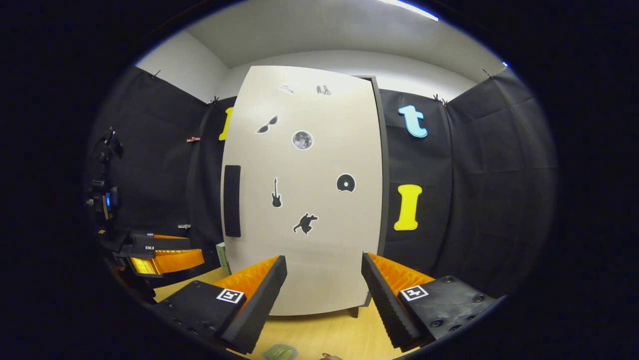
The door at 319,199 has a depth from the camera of 27 cm.
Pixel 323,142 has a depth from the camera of 27 cm.
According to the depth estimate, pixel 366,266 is 12 cm from the camera.
